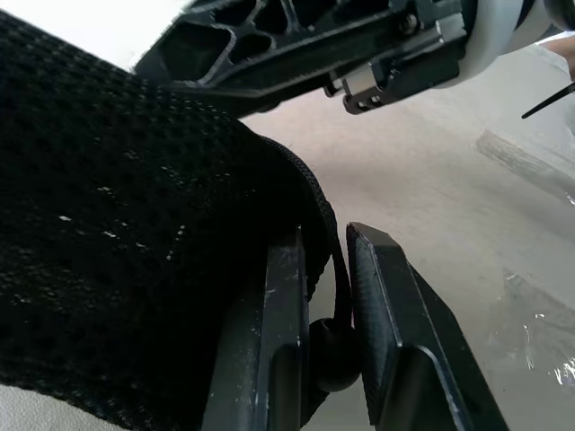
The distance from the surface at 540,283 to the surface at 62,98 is 23.7 cm.
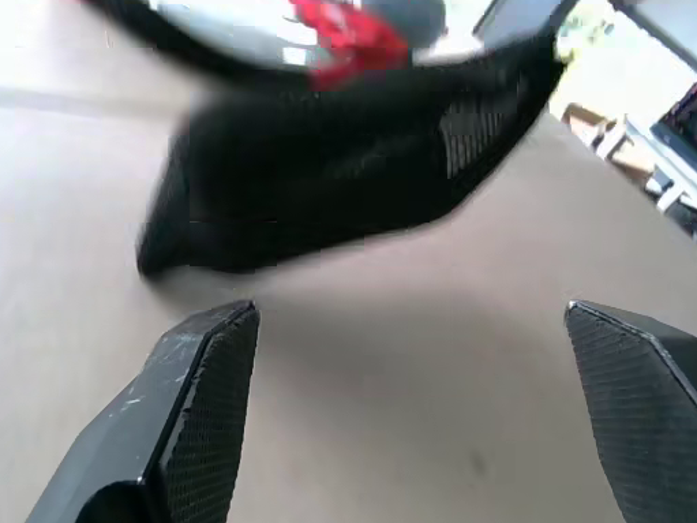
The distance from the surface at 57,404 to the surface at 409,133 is 12.6 cm.
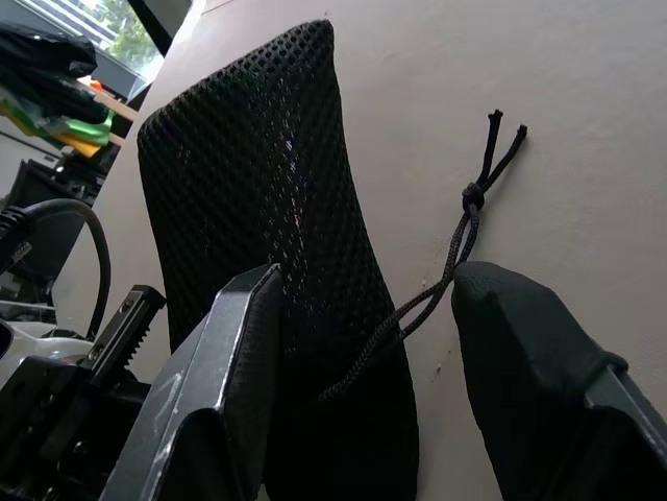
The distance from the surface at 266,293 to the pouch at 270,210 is 4.4 cm.
